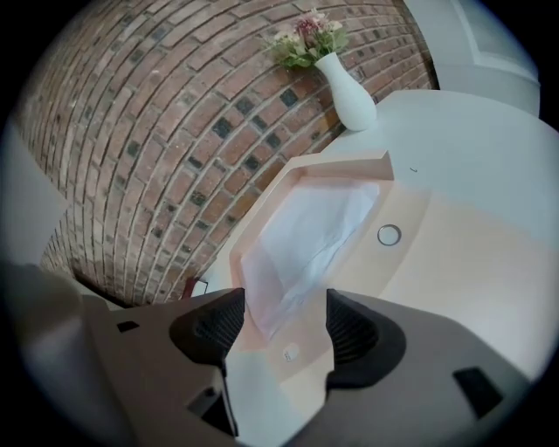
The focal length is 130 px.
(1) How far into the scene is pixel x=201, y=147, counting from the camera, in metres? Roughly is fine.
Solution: Approx. 0.29 m.
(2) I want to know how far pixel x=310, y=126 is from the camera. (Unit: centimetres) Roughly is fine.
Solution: Approx. 34 cm.
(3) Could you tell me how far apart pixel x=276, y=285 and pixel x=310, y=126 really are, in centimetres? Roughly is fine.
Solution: Approx. 43 cm.
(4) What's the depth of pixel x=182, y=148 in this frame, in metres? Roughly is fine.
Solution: Approx. 0.27 m.
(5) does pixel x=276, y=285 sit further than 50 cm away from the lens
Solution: Nope.
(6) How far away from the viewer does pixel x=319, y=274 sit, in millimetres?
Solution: Approx. 180 mm.
